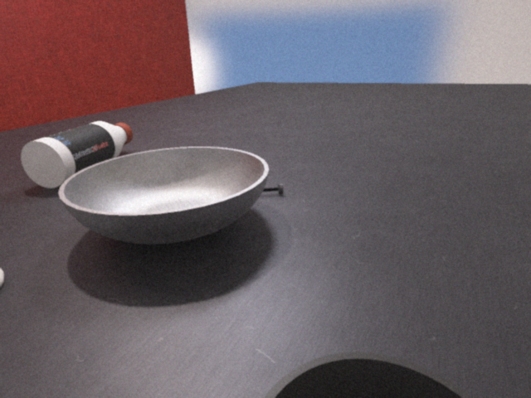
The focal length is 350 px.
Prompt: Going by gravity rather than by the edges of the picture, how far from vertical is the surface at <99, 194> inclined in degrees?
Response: About 40 degrees

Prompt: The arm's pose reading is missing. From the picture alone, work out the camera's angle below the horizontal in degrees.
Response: About 23 degrees

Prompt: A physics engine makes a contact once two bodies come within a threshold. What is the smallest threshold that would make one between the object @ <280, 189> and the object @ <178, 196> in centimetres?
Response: About 2.0 cm

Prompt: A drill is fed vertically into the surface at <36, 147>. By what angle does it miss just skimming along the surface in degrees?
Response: About 0 degrees

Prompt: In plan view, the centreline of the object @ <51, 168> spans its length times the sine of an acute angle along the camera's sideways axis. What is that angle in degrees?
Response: About 12 degrees

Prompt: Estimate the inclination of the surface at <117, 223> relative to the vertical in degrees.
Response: About 13 degrees

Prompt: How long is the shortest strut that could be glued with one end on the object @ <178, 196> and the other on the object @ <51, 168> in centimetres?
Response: About 7.9 cm

